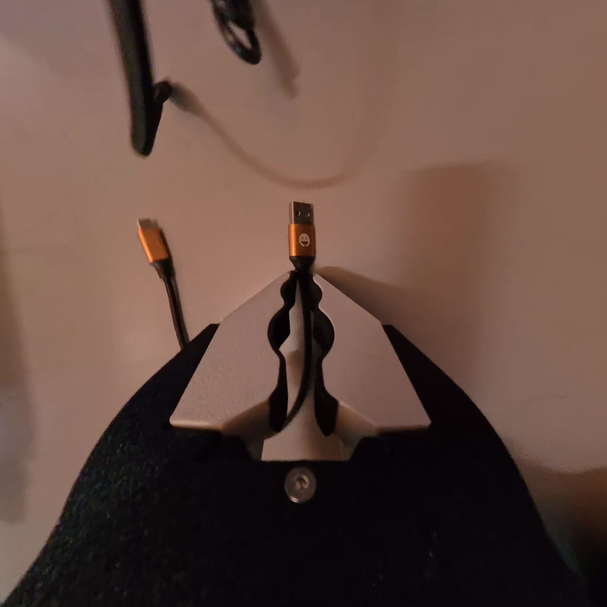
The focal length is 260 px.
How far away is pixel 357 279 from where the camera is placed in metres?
0.151

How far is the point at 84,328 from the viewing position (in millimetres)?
188

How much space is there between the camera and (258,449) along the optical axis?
0.277 feet

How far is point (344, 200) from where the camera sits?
14.9 centimetres

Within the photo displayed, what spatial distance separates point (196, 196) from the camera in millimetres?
164

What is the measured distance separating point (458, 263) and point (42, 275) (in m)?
0.275

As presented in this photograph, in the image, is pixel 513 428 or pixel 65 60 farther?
pixel 65 60

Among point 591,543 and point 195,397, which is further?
point 591,543

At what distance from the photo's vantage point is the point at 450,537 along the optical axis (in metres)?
0.044

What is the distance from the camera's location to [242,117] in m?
0.155

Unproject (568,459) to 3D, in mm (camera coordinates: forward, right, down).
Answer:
(139, 139, 81)

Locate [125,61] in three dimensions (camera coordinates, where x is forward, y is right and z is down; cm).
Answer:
(8.3, -5.6, -7.7)

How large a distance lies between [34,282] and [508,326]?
0.310 metres

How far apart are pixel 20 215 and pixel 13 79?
0.090 m

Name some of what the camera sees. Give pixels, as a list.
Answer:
- black USB cable (308, 336)

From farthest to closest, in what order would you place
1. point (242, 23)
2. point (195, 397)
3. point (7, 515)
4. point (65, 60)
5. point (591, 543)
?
1. point (7, 515)
2. point (65, 60)
3. point (591, 543)
4. point (242, 23)
5. point (195, 397)

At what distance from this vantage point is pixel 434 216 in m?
0.141

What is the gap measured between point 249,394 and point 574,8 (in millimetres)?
219
